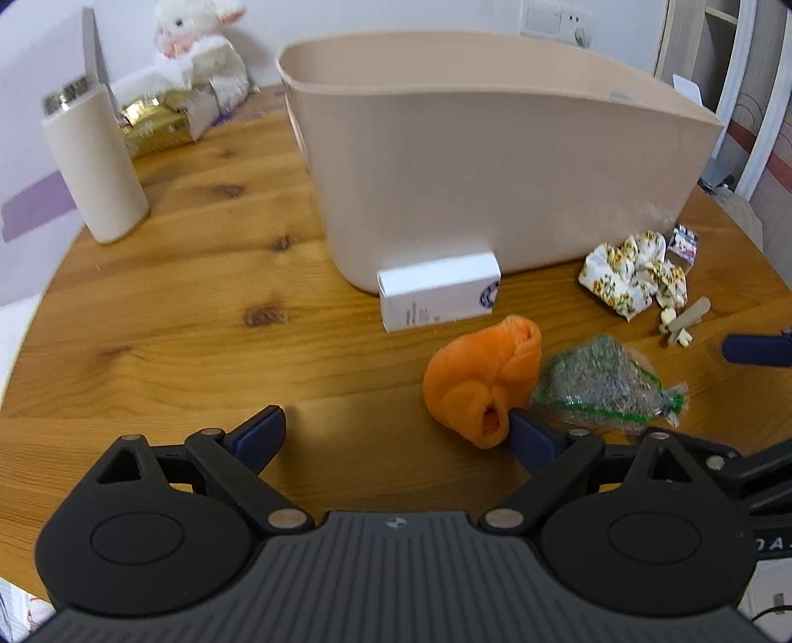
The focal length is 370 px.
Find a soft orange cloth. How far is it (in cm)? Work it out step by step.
Pixel: (485, 374)
Edges: (450, 427), (519, 316)
Size in the image = sqrt((519 - 450)^2 + (427 - 316)^2) = 131 px
Real size: about 5.6 cm
Depth = focal length * real size / size in the image = 370 * 5.6 / 131 = 15.8 cm
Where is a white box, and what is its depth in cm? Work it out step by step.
Pixel: (452, 289)
Edges: (380, 302), (499, 280)
Size in the image = sqrt((499 - 380)^2 + (302 - 280)^2) = 121 px
Real size: about 6.0 cm
Depth = focal length * real size / size in the image = 370 * 6.0 / 121 = 18.3 cm
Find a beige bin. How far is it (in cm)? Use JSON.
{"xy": [444, 144], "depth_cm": 12.4}
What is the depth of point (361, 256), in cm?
17.3
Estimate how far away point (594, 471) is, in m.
0.082
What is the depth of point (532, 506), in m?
0.063
